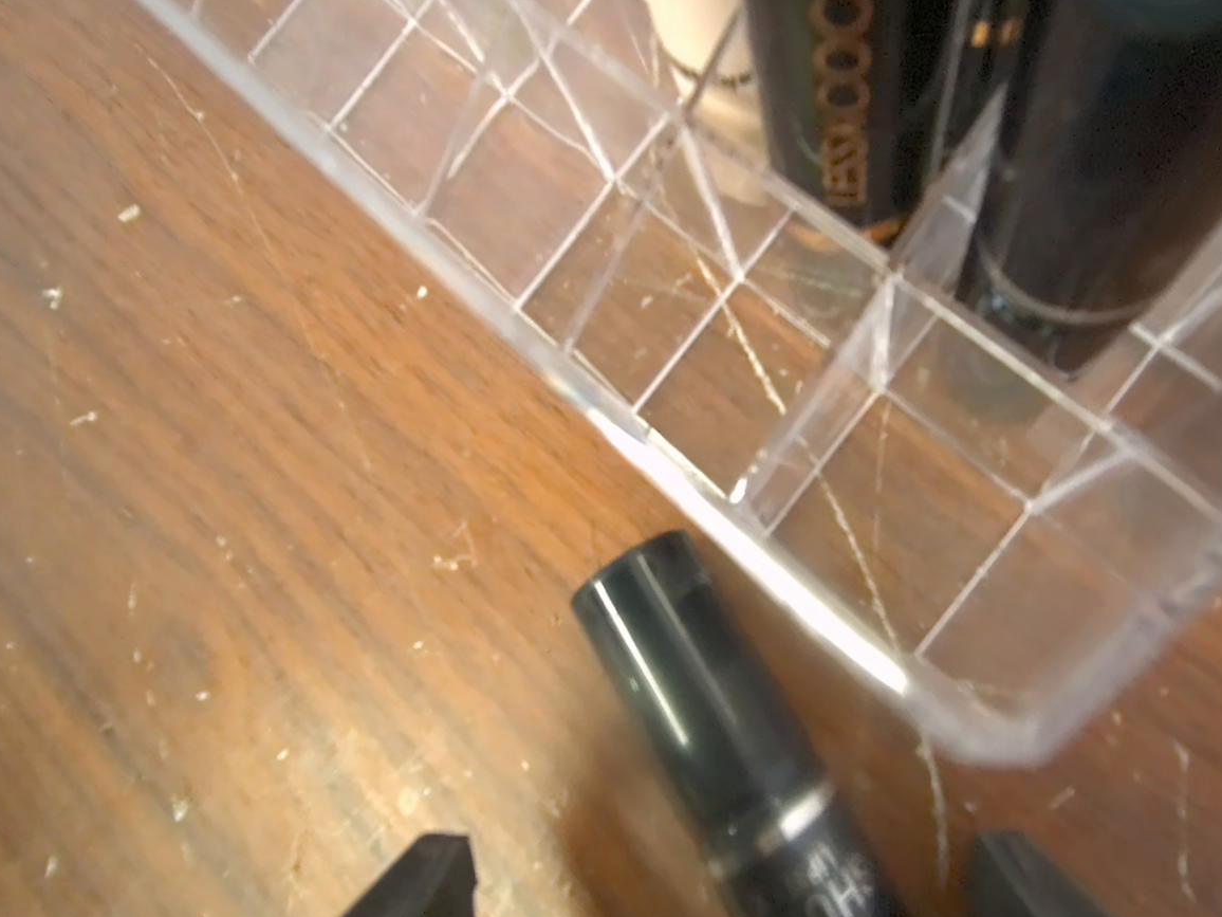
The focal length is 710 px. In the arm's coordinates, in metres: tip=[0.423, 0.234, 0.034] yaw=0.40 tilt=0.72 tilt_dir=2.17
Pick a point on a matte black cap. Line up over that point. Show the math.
Matte black cap: at (720, 725)
Where the gripper would land: (688, 866)
Gap right in the picture ~ 0.005 m
Gap up in the picture ~ 0.017 m
Picture right, in the arm's axes = (cos(yaw), sin(yaw)) = (cos(0.40), sin(0.40)) = (0.921, 0.389)
Picture up, in the arm's axes = (-sin(yaw), cos(yaw)) = (-0.389, 0.921)
Move = gap right * picture right + gap up * picture up = 0.005 * (0.921, 0.389) + 0.017 * (-0.389, 0.921) = (-0.002, 0.018) m
Target = tip + move = (0.423, 0.234) + (-0.002, 0.018) = (0.421, 0.252) m
Distance to move = sqrt((-0.002)**2 + 0.018**2) = 0.018 m
Lined up before moving (within 0.02 m)? 0.018 < 0.02, so yes
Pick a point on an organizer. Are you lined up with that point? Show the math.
Organizer: at (987, 518)
Where the gripper would land: (688, 866)
Gap right in the picture ~ 0.044 m
Gap up in the picture ~ 0.045 m
Picture right, in the arm's axes = (cos(yaw), sin(yaw)) = (cos(0.40), sin(0.40)) = (0.921, 0.389)
Picture up, in the arm's axes = (-sin(yaw), cos(yaw)) = (-0.389, 0.921)
Move = gap right * picture right + gap up * picture up = 0.044 * (0.921, 0.389) + 0.045 * (-0.389, 0.921) = (0.023, 0.059) m
Target = tip + move = (0.423, 0.234) + (0.023, 0.059) = (0.446, 0.293) m
Distance to move = sqrt(0.023**2 + 0.059**2) = 0.063 m
Lined up (within 0.02 m)? 0.063 >= 0.02, so no
